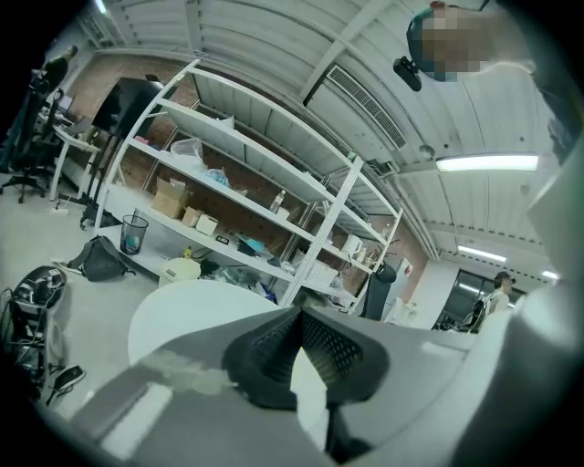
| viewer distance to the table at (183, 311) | 1 ft. |
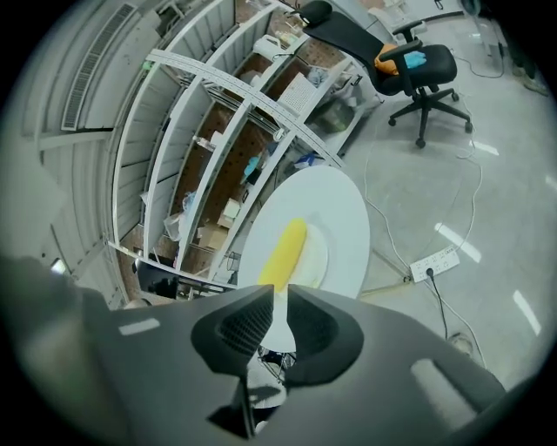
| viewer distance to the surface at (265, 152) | 4 ft. |
